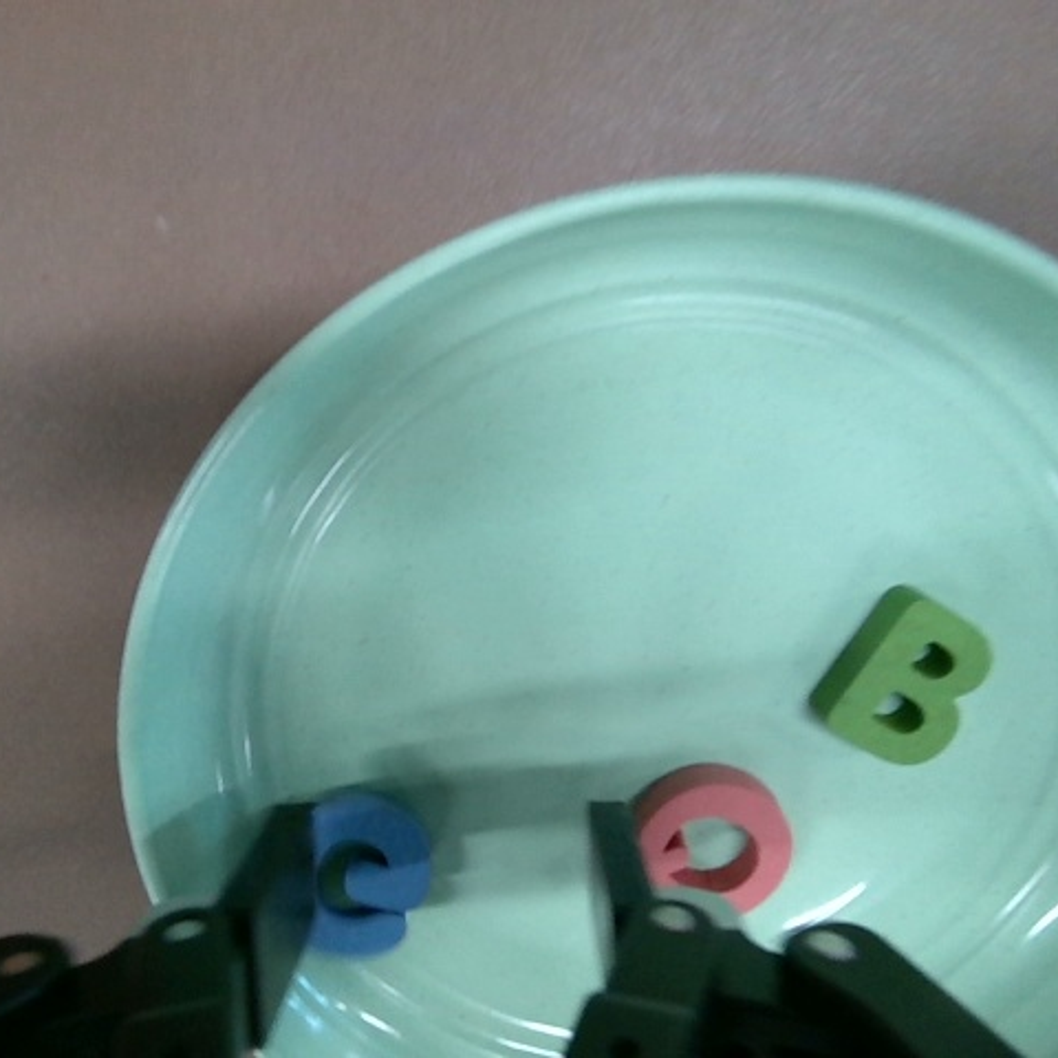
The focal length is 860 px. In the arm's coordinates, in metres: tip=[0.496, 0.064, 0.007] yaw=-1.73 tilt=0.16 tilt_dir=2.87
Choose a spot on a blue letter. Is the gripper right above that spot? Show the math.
Blue letter: at (364, 871)
Where the gripper would land: (452, 812)
Gap right in the picture ~ -0.017 m
Gap up in the picture ~ -0.007 m
Picture right, in the arm's axes = (cos(yaw), sin(yaw)) = (cos(-1.73), sin(-1.73)) = (-0.159, -0.987)
Picture up, in the arm's axes = (-sin(yaw), cos(yaw)) = (0.987, -0.159)
Move = gap right * picture right + gap up * picture up = -0.017 * (-0.159, -0.987) + (-0.007) * (0.987, -0.159) = (-0.004, 0.018) m
Goal = tip + move = (0.496, 0.064) + (-0.004, 0.018) = (0.492, 0.082) m
Distance to move = sqrt((-0.004)**2 + 0.018**2) = 0.018 m
Lined up (within 0.02 m)? 0.018 < 0.02, so yes
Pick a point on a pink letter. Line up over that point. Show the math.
Pink letter: at (719, 834)
Where the gripper would land: (452, 812)
Gap right in the picture ~ 0.055 m
Gap up in the picture ~ -0.005 m
Picture right, in the arm's axes = (cos(yaw), sin(yaw)) = (cos(-1.73), sin(-1.73)) = (-0.159, -0.987)
Picture up, in the arm's axes = (-sin(yaw), cos(yaw)) = (0.987, -0.159)
Move = gap right * picture right + gap up * picture up = 0.055 * (-0.159, -0.987) + (-0.005) * (0.987, -0.159) = (-0.014, -0.053) m
Goal = tip + move = (0.496, 0.064) + (-0.014, -0.053) = (0.482, 0.011) m
Distance to move = sqrt((-0.014)**2 + (-0.053)**2) = 0.055 m
Lined up before moving (within 0.02 m)? 0.055 >= 0.02, so no
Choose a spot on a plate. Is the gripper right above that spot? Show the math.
Plate: at (677, 508)
Where the gripper would land: (452, 812)
Gap right in the picture ~ 0.042 m
Gap up in the picture ~ 0.064 m
Picture right, in the arm's axes = (cos(yaw), sin(yaw)) = (cos(-1.73), sin(-1.73)) = (-0.159, -0.987)
Picture up, in the arm's axes = (-sin(yaw), cos(yaw)) = (0.987, -0.159)
Move = gap right * picture right + gap up * picture up = 0.042 * (-0.159, -0.987) + 0.064 * (0.987, -0.159) = (0.056, -0.052) m
Goal = tip + move = (0.496, 0.064) + (0.056, -0.052) = (0.552, 0.012) m
Distance to move = sqrt(0.056**2 + (-0.052)**2) = 0.076 m
Lined up (within 0.02 m)? 0.076 >= 0.02, so no
